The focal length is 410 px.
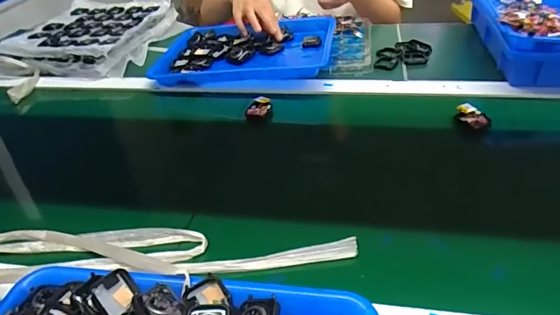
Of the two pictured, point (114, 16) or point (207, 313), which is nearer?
point (207, 313)

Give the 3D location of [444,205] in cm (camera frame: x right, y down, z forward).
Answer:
(42.1, 12.4, 105.5)

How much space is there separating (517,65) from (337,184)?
0.586 metres

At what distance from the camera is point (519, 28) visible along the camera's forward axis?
63.4 centimetres

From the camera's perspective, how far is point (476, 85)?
2.170 feet

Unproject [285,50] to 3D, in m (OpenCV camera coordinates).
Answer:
(0.010, -0.203, 0.783)

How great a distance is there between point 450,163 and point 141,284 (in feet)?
2.887

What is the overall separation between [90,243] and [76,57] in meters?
0.477

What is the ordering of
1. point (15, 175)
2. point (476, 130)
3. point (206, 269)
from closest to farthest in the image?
point (206, 269) → point (476, 130) → point (15, 175)

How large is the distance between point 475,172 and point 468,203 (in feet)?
0.256

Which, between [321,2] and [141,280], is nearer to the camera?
[141,280]

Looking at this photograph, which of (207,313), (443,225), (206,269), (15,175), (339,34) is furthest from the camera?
(443,225)

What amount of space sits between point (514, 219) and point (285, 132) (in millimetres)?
605

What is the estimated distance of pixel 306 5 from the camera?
1.018 metres

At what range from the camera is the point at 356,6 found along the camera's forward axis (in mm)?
939

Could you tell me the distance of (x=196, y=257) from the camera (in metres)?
0.432

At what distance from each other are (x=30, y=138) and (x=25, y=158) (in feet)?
0.163

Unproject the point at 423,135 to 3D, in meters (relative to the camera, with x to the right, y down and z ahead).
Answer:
(0.369, -0.057, 1.066)

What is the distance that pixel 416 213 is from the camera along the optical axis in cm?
108.3

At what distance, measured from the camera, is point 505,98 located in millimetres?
652

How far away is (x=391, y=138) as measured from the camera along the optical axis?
1.093 metres

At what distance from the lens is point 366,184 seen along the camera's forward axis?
1.120 m

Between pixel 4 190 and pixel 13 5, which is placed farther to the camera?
pixel 13 5
